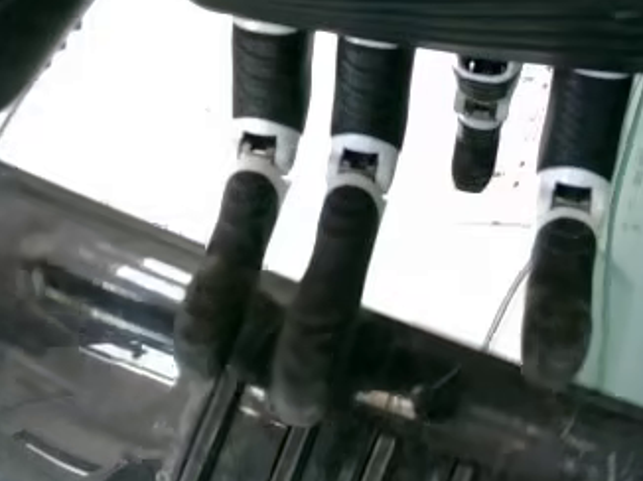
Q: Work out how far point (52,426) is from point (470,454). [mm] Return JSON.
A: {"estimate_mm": 90}
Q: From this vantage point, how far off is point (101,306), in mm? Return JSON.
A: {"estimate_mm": 155}
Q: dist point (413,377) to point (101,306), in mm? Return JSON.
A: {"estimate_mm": 69}
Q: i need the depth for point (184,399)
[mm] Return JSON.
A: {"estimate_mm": 150}
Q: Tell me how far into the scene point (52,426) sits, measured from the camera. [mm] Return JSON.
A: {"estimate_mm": 148}
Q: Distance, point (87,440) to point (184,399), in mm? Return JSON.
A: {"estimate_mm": 23}
